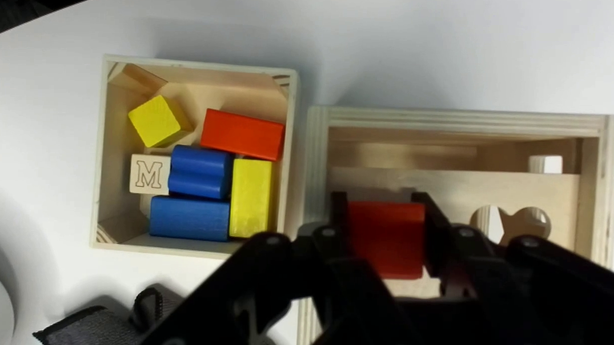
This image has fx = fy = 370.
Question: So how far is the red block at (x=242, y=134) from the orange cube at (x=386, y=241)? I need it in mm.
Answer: 166 millimeters

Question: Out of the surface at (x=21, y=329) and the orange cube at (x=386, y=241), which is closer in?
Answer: the orange cube at (x=386, y=241)

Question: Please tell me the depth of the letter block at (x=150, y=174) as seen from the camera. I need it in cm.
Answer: 28.3 centimeters

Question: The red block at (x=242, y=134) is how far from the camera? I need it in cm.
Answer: 27.8 centimeters

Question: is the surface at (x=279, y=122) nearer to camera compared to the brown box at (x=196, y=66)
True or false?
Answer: false

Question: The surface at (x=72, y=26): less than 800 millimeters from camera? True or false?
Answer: true

